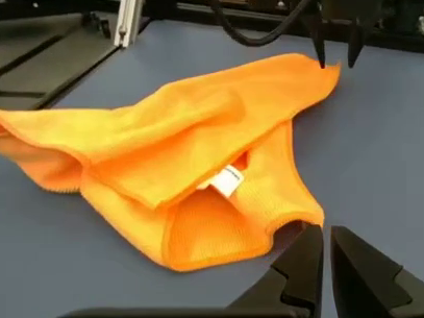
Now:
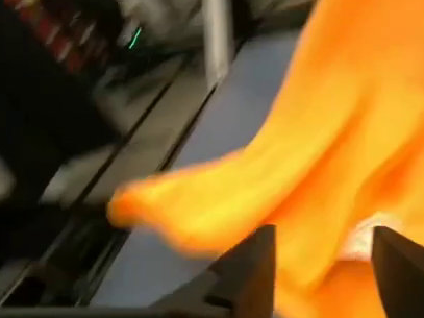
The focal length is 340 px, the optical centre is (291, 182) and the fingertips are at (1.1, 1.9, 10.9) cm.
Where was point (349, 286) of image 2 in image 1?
[195, 221]
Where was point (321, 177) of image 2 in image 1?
[186, 139]
